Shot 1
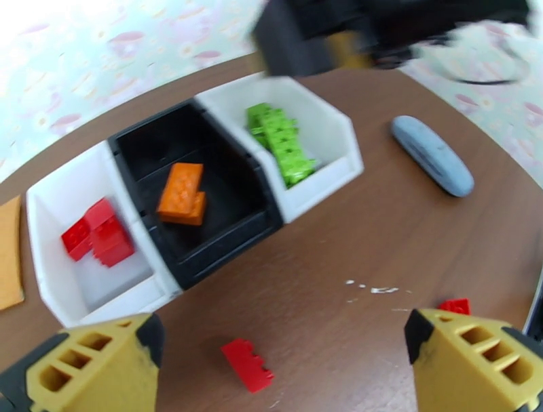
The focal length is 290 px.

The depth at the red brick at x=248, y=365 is 19.7 centimeters.
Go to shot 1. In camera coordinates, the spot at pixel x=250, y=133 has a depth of 39.4 centimeters.
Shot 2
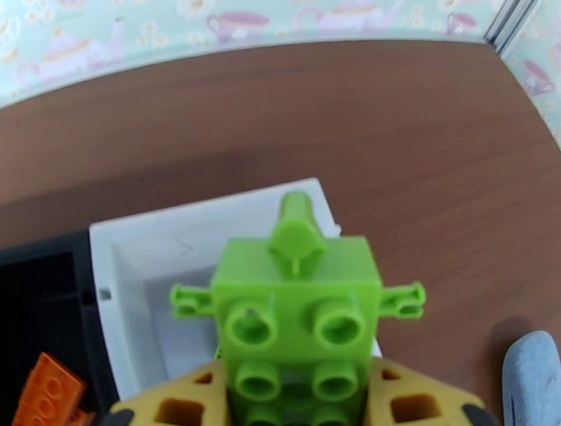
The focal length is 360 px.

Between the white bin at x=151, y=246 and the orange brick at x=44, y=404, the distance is 12.4 centimeters.
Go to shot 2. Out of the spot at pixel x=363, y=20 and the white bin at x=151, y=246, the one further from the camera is the spot at pixel x=363, y=20.
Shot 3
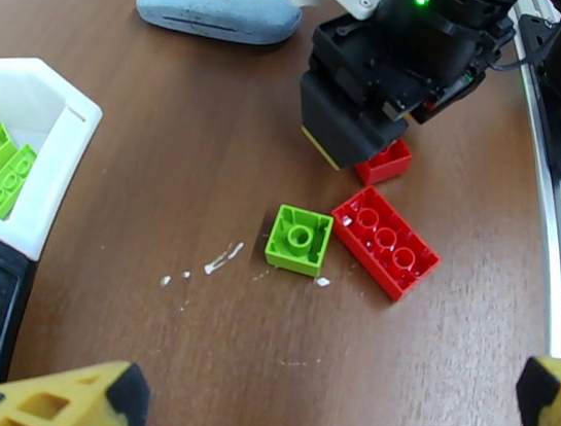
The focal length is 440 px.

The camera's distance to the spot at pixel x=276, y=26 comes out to 32.6 centimeters.
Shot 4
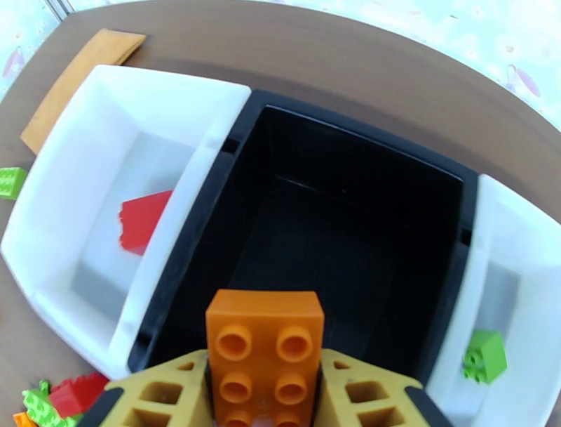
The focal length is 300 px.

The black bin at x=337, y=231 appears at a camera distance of 18.7 centimeters.
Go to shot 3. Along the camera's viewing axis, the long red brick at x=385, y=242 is 25.1 centimeters out.
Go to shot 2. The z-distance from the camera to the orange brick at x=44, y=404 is 14.8 centimeters.
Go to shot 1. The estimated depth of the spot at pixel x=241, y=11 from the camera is 49.8 centimeters.
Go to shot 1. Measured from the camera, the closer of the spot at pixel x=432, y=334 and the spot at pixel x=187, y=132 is the spot at pixel x=432, y=334.
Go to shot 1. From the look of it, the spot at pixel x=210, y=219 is 31.1 centimeters from the camera.
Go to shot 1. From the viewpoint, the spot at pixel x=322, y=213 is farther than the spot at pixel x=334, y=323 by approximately 7.6 centimeters.
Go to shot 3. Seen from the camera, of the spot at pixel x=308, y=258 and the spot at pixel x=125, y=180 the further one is the spot at pixel x=125, y=180.
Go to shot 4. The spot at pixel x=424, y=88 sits 21.7 centimeters from the camera.
